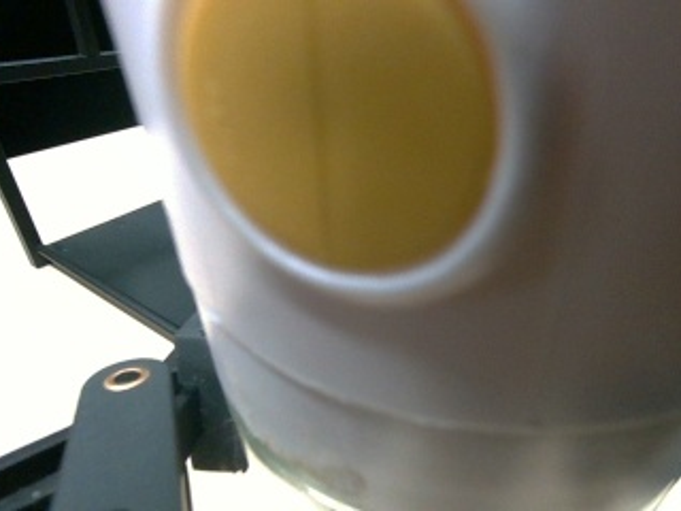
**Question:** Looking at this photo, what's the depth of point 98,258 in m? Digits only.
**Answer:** 0.35

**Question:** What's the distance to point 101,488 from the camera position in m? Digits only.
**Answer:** 0.06

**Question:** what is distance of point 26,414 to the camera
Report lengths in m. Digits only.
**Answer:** 0.27

